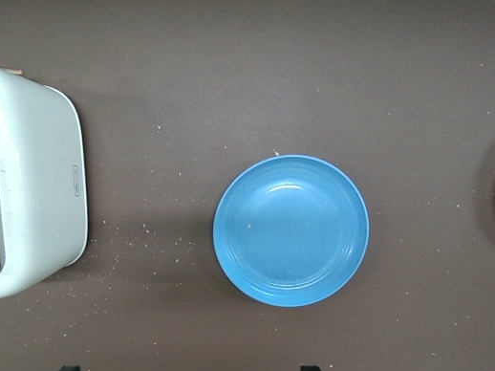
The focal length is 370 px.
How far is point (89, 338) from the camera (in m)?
0.534
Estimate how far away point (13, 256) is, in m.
0.343
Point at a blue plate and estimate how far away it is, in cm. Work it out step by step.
Position in the image: (291, 222)
Endpoints: (213, 230), (368, 230)
Size in the image = 368 - 213 = 155 px
Real size ≈ 19.9 cm
Distance from the camera = focal length × real size / size in the image = 370 × 19.9 / 155 = 47.5 cm
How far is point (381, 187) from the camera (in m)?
0.487
